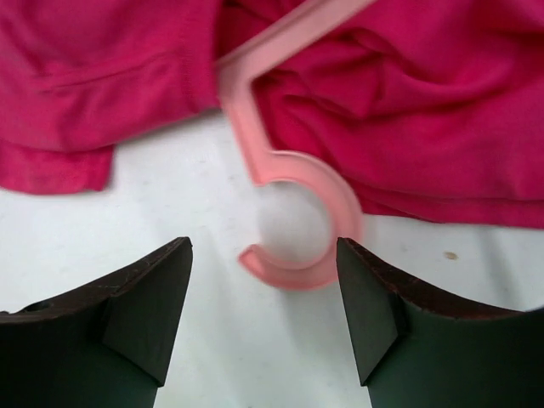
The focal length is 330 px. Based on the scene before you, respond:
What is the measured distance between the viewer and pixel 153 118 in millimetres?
194

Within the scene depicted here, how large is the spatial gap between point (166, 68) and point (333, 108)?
92 mm

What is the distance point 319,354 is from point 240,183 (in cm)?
11.8

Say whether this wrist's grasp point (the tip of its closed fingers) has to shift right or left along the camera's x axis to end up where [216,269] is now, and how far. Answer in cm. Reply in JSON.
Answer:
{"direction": "left", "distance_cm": 3.3}

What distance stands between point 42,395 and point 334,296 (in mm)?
157

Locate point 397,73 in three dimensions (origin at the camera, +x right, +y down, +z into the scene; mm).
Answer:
(49, -54, 131)

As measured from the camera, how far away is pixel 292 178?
17.9 cm

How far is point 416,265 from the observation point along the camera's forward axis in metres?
0.17

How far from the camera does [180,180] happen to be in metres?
0.21

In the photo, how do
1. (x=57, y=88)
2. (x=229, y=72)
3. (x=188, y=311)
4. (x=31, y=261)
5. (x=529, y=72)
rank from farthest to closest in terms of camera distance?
(x=31, y=261), (x=188, y=311), (x=57, y=88), (x=229, y=72), (x=529, y=72)

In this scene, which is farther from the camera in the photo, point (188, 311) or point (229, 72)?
point (188, 311)

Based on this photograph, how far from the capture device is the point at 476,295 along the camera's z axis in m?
0.17

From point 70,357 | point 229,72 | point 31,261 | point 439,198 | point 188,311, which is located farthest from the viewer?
point 31,261

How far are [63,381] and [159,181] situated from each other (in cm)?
16.9

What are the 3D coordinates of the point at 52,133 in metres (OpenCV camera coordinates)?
(-0.147, -0.050, 0.218)

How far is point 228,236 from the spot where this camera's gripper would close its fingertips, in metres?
0.07

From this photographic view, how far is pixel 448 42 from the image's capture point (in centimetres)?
12.5

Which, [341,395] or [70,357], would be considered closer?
[70,357]

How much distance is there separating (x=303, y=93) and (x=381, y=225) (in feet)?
0.26

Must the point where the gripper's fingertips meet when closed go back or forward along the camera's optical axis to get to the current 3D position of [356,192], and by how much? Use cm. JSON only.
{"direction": "forward", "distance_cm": 2.2}

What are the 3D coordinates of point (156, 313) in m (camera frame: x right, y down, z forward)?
(-0.038, 0.034, 0.108)

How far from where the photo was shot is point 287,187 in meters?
0.19

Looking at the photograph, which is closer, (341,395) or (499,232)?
(499,232)

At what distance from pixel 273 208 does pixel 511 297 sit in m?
0.13

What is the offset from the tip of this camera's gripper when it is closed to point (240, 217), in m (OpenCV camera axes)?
(-0.015, -0.011, 0.056)

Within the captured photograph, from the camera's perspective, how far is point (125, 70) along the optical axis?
185 millimetres

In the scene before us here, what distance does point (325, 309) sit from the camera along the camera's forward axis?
0.654ft
